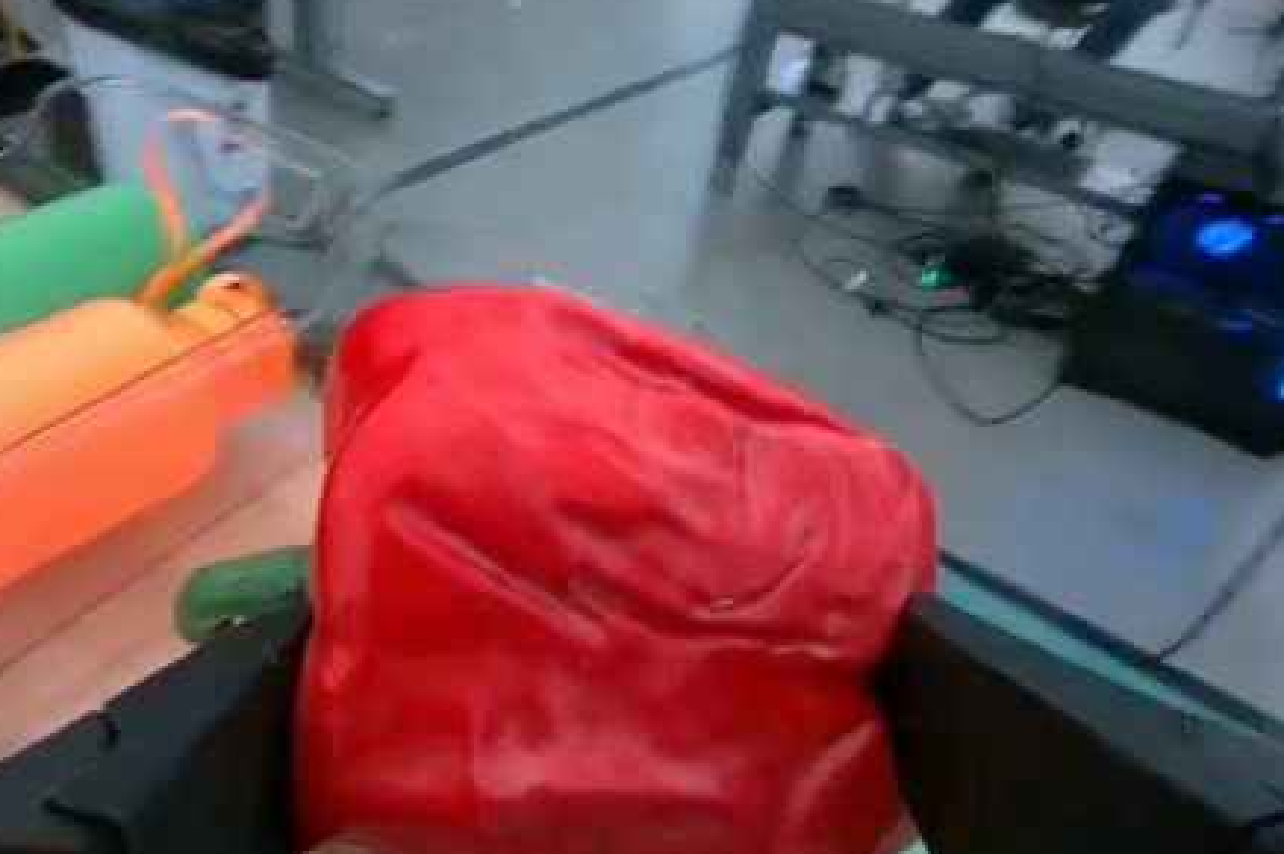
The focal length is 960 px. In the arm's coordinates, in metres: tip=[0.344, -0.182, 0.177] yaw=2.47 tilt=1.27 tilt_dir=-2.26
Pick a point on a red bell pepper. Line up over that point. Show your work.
Red bell pepper: at (605, 640)
Spot straight below the gripper: (594, 633)
Error right in the picture: about -0.003 m
Error up in the picture: about -0.022 m
Picture right, in the arm's axes = (cos(yaw), sin(yaw)) = (cos(2.47), sin(2.47)) = (-0.783, 0.622)
Picture up, in the arm's axes = (-sin(yaw), cos(yaw)) = (-0.622, -0.783)
Move = error right * picture right + error up * picture up = -0.003 * (-0.783, 0.622) + (-0.022) * (-0.622, -0.783) = (0.016, 0.015) m
Goal = tip + move = (0.344, -0.182) + (0.016, 0.015) = (0.360, -0.167) m
Length of the move = sqrt(0.016^2 + 0.015^2) = 0.022 m
Lined up before moving (within 0.02 m)? 0.022 >= 0.02, so no
